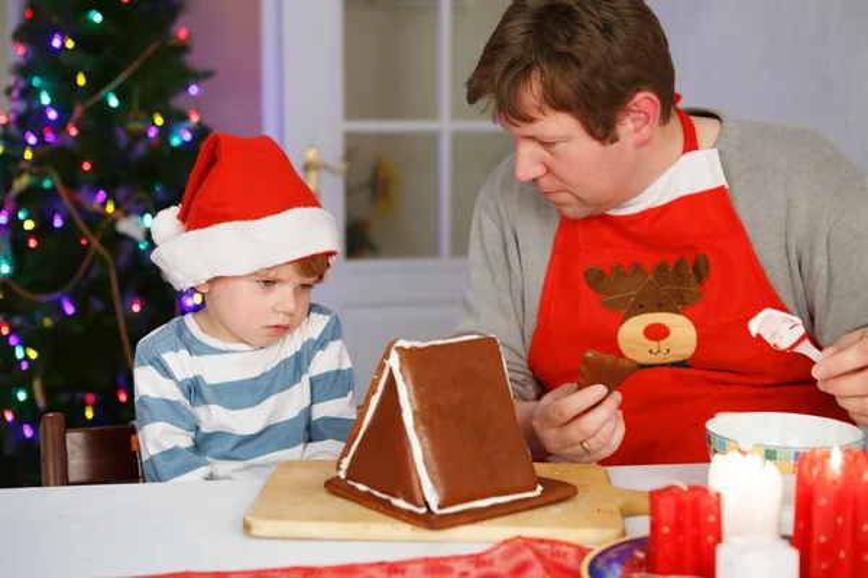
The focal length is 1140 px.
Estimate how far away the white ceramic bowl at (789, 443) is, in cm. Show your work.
Endpoints: (706, 442), (861, 442)
Physical size ≈ 18.3 cm
Apparent size = 861 − 706 = 155 px
Distance from the camera = focal length × physical size ÷ apparent size = 1140 × 18.3 ÷ 155 = 134.6 cm
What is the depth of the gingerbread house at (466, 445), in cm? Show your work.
Endpoints: (325, 487), (575, 487)
Physical size ≈ 26.2 cm
Apparent size = 575 − 325 = 250 px
Distance from the camera = focal length × physical size ÷ apparent size = 1140 × 26.2 ÷ 250 = 119.5 cm
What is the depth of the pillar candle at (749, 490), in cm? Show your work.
Endpoints: (738, 451), (738, 538)
Physical size ≈ 7.4 cm
Apparent size = 538 − 451 = 87 px
Distance from the camera = focal length × physical size ÷ apparent size = 1140 × 7.4 ÷ 87 = 97.0 cm
